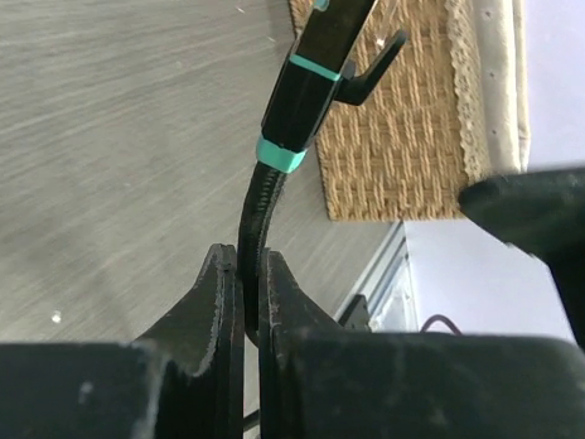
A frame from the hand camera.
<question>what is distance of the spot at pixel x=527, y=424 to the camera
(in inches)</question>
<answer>Estimated at 1.3 inches.</answer>
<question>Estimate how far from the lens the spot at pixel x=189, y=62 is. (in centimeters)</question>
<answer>Roughly 32.5 centimeters from the viewpoint.</answer>
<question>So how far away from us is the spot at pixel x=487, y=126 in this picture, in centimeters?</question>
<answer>Roughly 42.0 centimeters.</answer>
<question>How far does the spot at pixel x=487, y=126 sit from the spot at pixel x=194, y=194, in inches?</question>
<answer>I get 9.9 inches.</answer>
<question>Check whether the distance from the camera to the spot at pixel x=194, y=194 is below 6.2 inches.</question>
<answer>no</answer>
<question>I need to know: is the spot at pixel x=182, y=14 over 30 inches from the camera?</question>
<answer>no</answer>
